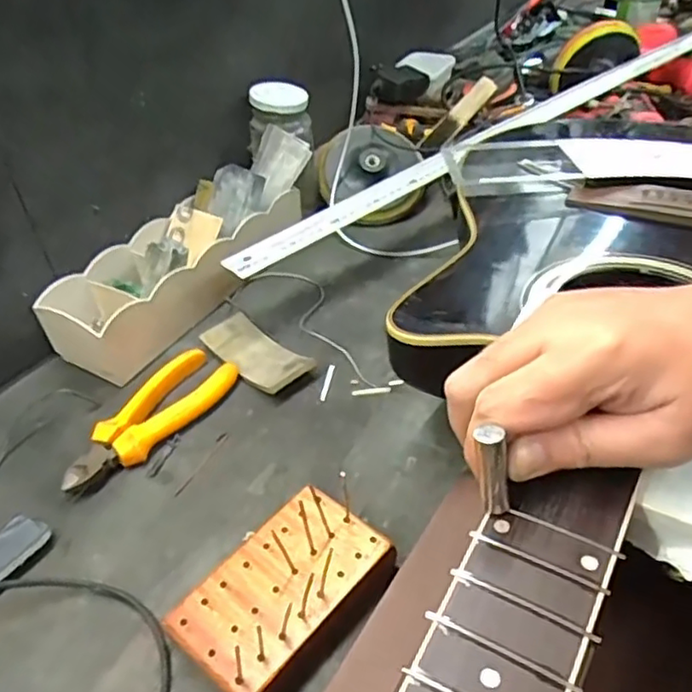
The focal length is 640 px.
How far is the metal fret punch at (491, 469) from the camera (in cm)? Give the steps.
Edge pixels: (489, 424), (494, 515)
Actual size ≈ 3.9 cm
Size in the image = √((494 - 489)² + (515 - 424)²) = 91 px
Distance = focal length × actual size / size in the image = 640 × 3.9 / 91 = 27.4 cm
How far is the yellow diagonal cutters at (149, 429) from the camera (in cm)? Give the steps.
Edge pixels: (64, 492), (227, 363)
Actual size ≈ 16.1 cm
Size in the image = √((227 - 64)² + (492 - 363)²) = 208 px
Distance = focal length × actual size / size in the image = 640 × 16.1 / 208 = 49.5 cm
